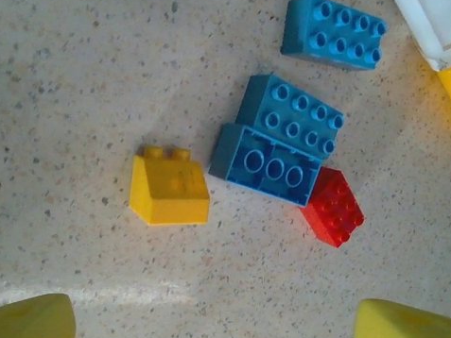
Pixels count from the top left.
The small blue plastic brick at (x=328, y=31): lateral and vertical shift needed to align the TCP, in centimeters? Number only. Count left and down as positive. (-6.6, -5.4)
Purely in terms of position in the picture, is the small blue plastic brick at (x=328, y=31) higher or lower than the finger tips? higher
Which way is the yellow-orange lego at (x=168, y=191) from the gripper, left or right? left
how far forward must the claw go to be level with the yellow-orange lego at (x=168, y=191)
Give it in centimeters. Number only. 8.7
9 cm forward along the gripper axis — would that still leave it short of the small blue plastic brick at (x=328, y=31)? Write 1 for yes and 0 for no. 1
